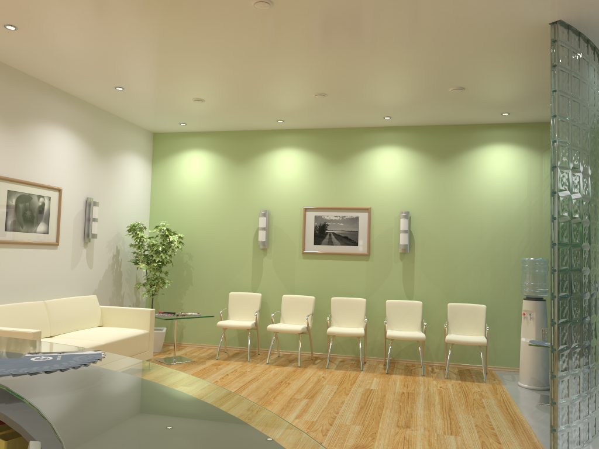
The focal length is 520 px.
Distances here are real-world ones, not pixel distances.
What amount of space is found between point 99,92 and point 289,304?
375 cm

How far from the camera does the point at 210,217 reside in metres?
8.03

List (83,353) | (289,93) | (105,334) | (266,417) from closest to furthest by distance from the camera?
1. (266,417)
2. (83,353)
3. (105,334)
4. (289,93)

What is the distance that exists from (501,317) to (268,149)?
409cm

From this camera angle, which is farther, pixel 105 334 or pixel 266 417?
pixel 105 334

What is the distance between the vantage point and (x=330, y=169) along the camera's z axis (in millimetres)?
7638

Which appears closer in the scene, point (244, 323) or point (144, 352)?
point (144, 352)

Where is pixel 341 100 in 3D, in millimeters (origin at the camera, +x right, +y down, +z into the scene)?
(515, -1509, 6297)

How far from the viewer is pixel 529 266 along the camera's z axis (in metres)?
6.06

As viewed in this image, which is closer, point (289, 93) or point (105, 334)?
point (105, 334)

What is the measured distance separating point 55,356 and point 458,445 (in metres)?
3.50

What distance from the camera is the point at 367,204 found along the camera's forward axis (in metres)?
7.48

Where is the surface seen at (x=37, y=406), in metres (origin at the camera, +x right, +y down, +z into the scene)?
(-0.53, 0.37, 1.05)

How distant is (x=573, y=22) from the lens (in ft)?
13.4

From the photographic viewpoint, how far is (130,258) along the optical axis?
776 centimetres

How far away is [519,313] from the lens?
6915mm

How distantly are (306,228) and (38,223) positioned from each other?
140 inches

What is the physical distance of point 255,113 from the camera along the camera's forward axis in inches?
275

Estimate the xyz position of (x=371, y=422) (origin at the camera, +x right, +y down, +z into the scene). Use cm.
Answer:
(63, 175, 459)

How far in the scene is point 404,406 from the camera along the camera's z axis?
5.11 m

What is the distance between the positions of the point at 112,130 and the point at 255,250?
105 inches

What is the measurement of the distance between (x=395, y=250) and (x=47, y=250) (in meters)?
4.49

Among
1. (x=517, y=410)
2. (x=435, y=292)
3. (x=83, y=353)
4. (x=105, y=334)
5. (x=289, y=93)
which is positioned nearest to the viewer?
(x=83, y=353)
